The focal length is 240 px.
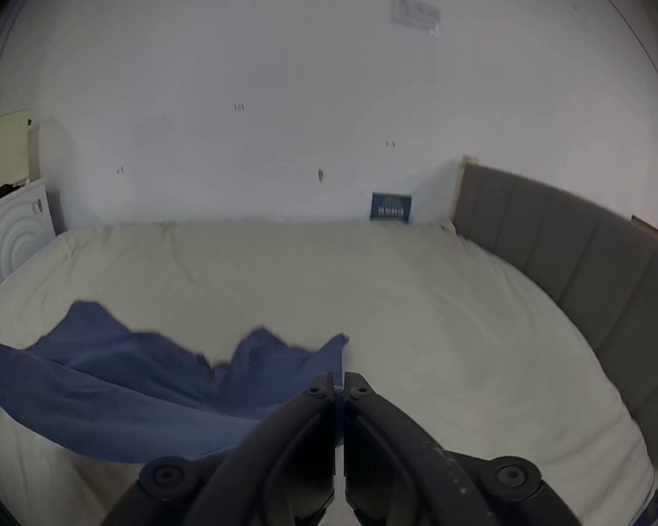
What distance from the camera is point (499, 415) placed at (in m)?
0.238

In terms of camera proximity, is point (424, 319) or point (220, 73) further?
point (220, 73)

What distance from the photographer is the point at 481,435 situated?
220 mm

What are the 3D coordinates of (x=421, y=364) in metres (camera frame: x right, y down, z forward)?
(0.143, 0.158, 0.338)

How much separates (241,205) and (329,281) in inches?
25.16

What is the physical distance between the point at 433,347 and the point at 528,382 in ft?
0.603

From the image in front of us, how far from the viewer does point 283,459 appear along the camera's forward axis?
5.1 cm

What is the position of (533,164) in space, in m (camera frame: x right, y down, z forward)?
(1.085, -0.548, 0.924)

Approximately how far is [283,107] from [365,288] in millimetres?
770

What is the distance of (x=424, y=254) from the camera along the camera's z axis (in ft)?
2.276

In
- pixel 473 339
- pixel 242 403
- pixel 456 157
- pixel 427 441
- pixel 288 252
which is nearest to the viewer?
pixel 427 441

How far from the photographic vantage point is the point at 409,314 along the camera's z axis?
44.6cm

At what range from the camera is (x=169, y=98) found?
0.731 meters

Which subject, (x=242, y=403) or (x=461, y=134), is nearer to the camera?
(x=242, y=403)

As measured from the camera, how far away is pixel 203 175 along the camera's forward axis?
907mm

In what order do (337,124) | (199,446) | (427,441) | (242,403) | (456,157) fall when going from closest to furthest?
(427,441) → (199,446) → (242,403) → (337,124) → (456,157)

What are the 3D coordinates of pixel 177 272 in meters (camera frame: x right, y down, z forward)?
(-0.389, 0.021, 0.547)

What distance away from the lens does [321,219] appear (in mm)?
1035

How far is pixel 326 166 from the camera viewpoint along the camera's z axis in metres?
0.938

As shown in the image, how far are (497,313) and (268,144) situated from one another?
0.950 metres

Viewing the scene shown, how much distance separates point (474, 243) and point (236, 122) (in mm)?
1014

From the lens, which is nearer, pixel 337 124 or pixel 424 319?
pixel 424 319

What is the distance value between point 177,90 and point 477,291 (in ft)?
4.229
